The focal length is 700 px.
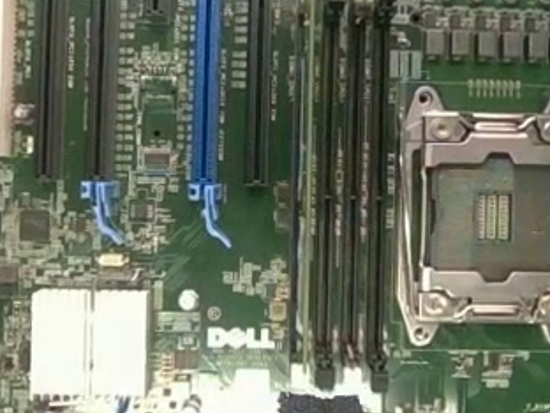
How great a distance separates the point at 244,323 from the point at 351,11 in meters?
0.132

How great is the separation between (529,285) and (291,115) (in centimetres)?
11.7

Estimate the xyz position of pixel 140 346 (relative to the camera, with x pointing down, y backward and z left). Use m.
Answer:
(0.054, -0.274, 0.052)

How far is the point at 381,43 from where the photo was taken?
0.275 m

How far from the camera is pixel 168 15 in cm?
27.3

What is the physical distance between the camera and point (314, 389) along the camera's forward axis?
0.918 feet

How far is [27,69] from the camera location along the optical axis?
10.87 inches

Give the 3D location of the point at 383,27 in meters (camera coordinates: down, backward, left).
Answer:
(-0.072, -0.274, -0.044)

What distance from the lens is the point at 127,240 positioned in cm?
28.0

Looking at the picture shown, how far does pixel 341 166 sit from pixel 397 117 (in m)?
0.030

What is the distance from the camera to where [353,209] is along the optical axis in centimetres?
27.9

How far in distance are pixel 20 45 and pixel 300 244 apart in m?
0.138

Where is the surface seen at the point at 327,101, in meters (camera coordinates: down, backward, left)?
(-0.042, -0.277, -0.021)

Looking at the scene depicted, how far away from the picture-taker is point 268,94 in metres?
0.277

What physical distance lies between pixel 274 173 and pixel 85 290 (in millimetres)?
88

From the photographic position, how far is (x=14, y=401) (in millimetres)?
282

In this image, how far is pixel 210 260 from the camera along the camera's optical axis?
0.921 feet

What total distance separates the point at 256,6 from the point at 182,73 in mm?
40
